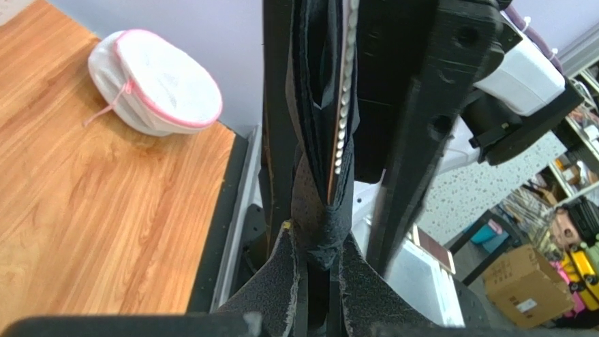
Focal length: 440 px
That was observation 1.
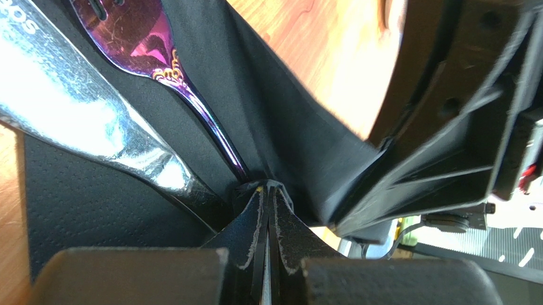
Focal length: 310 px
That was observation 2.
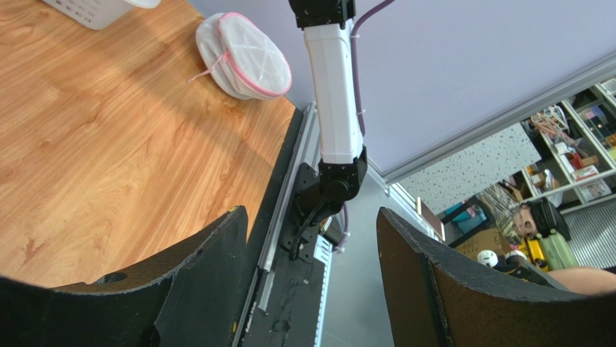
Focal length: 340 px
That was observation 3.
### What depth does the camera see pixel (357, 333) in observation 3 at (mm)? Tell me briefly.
Close to 566 millimetres.

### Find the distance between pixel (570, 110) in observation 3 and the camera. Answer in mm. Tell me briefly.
Estimated at 4201 millimetres.

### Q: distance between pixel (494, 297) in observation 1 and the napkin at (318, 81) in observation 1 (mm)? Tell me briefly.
About 3685 millimetres.

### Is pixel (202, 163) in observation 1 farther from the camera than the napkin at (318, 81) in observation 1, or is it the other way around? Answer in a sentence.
Pixel (202, 163) in observation 1 is farther.

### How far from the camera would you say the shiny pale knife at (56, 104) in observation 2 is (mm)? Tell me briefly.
Estimated at 71 millimetres.

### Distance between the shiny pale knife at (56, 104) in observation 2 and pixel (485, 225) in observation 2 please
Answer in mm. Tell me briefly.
Roughly 451 millimetres.

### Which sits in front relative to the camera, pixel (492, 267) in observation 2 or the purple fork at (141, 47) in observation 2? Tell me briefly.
Going with the purple fork at (141, 47) in observation 2.

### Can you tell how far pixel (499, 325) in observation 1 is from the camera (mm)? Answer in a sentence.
It's 3135 millimetres away.

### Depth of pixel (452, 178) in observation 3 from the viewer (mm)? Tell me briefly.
About 2623 millimetres.

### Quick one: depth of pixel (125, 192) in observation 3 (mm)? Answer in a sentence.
It's 390 millimetres away.

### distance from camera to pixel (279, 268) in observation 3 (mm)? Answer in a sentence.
It's roughly 507 millimetres from the lens.

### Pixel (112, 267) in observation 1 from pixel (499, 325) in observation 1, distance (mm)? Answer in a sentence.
That's roughly 3307 millimetres.

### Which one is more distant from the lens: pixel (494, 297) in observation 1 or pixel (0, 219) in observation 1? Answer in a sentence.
It's pixel (494, 297) in observation 1.

